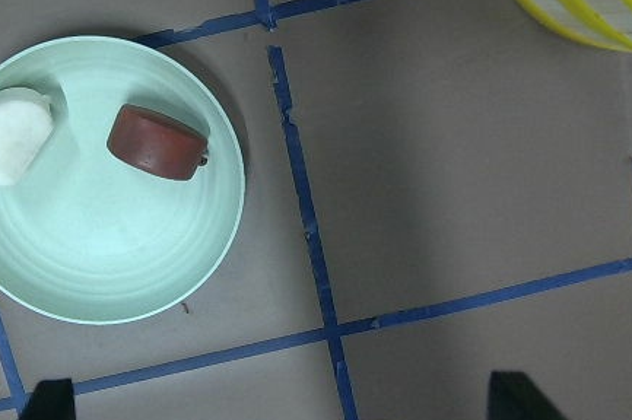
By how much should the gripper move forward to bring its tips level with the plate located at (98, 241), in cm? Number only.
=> 32.6
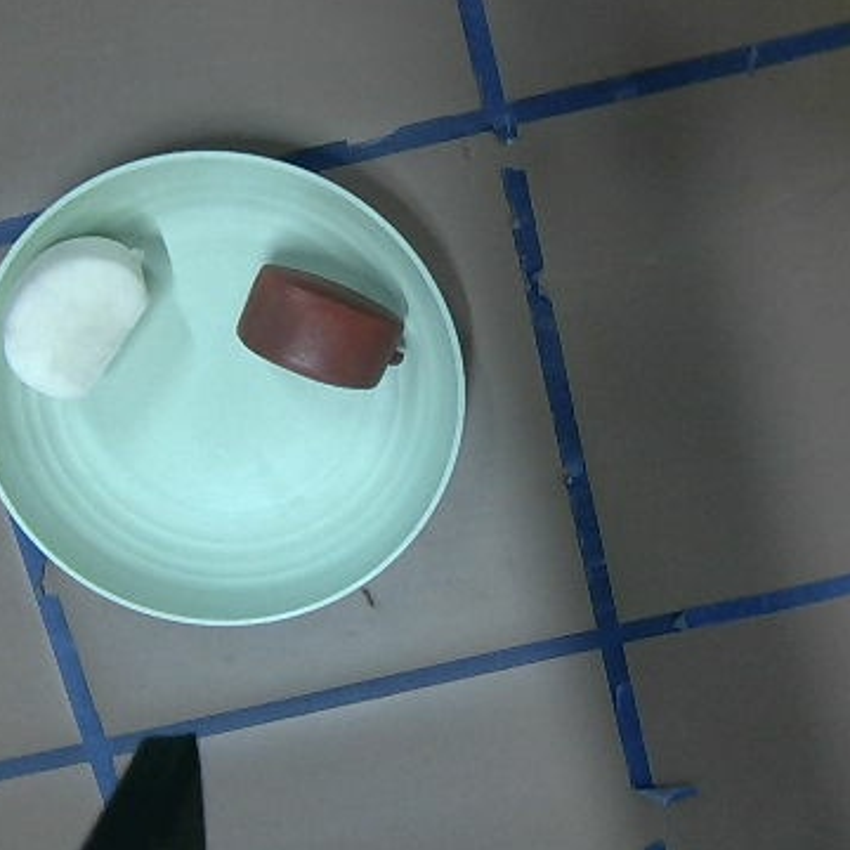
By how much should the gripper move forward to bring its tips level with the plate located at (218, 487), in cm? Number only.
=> 29.6
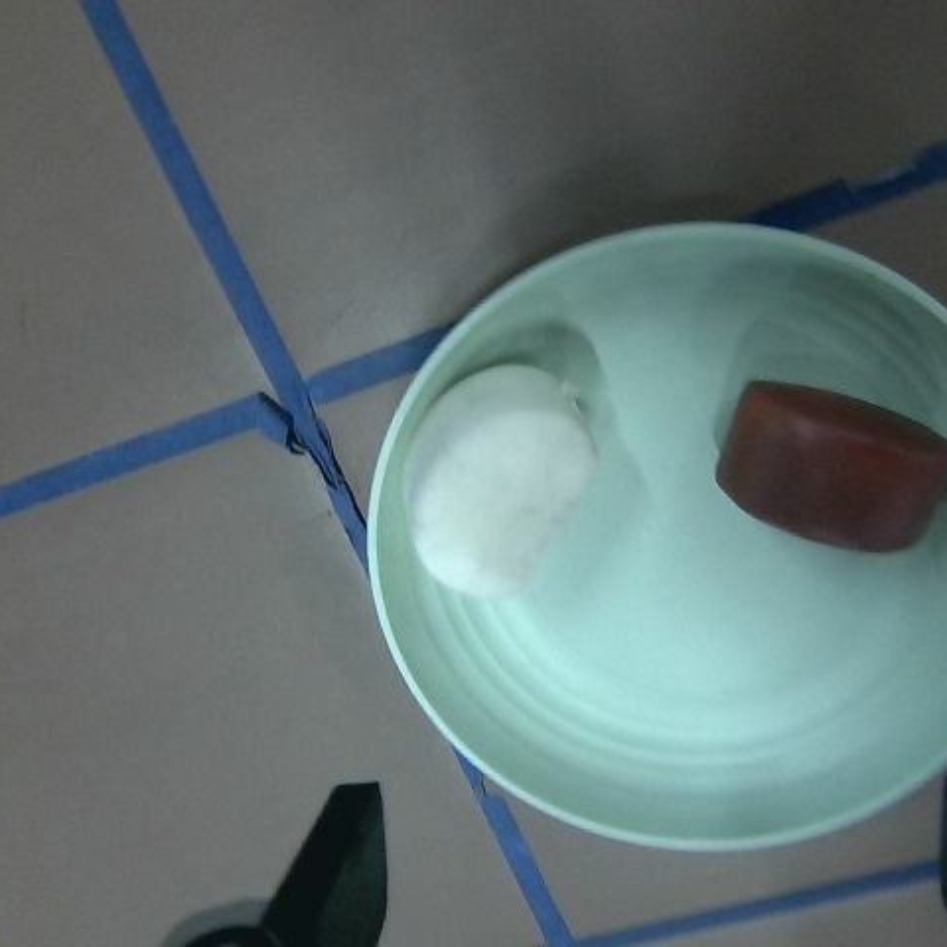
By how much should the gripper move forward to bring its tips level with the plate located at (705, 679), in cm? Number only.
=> 12.3
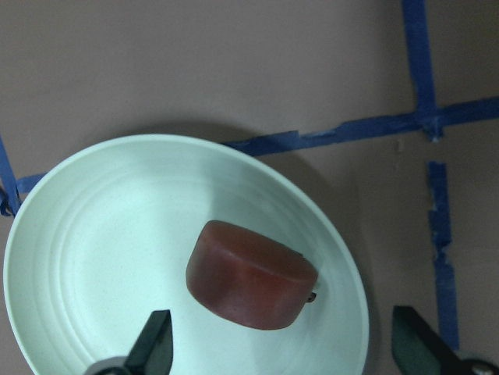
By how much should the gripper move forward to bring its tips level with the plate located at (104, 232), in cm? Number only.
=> 5.7
